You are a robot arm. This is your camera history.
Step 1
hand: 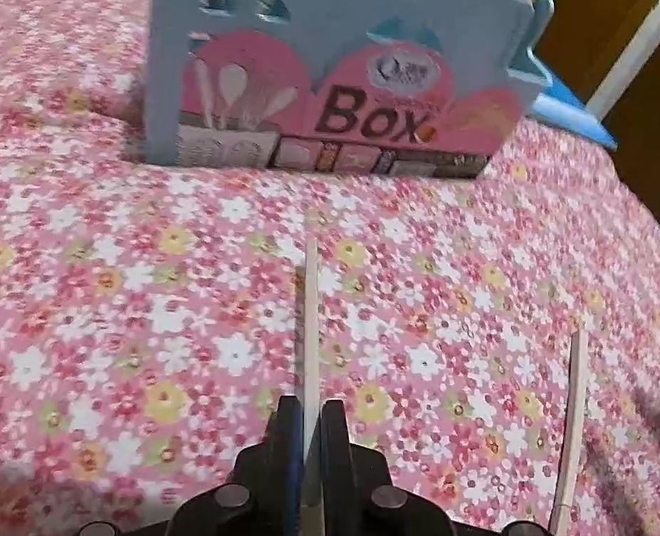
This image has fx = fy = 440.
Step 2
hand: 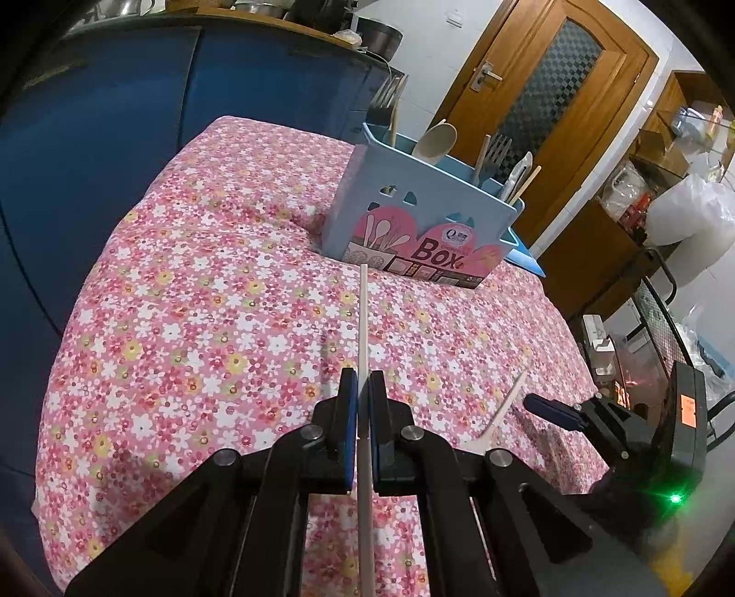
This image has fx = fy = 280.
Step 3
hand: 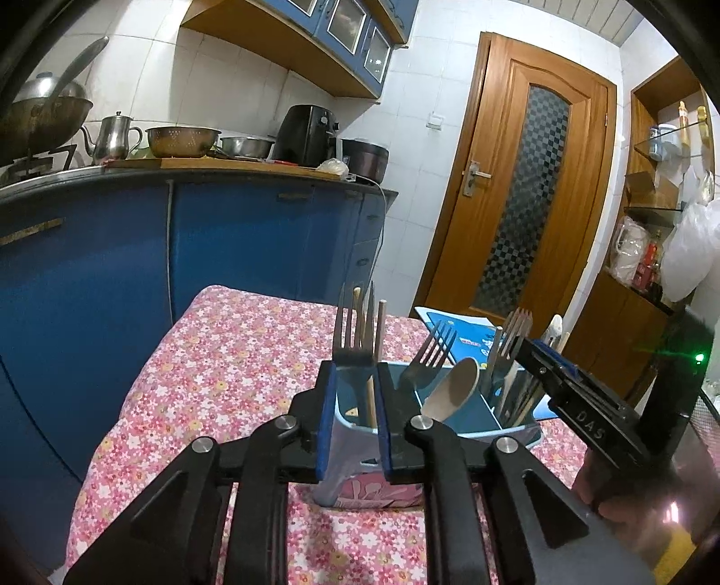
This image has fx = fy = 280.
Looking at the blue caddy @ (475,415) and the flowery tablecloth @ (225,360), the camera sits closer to the blue caddy.
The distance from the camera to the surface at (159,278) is 15.9 inches.
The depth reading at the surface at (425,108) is 47.8 inches.
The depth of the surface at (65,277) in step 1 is 5.2 inches.
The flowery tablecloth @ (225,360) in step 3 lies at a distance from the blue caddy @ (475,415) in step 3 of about 10.5 inches.
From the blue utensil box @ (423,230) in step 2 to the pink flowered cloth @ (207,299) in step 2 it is 6.9 inches.
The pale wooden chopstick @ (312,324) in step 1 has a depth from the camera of 5.7 inches.
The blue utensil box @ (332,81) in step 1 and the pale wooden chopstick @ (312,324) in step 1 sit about 3.6 inches from each other.
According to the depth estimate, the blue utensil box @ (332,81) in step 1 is 6.3 inches from the camera.
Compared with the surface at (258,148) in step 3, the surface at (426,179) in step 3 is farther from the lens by 21.3 inches.
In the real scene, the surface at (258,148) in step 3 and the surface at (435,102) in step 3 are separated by 39.6 inches, point to point.
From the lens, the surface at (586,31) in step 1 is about 44.0 inches away.
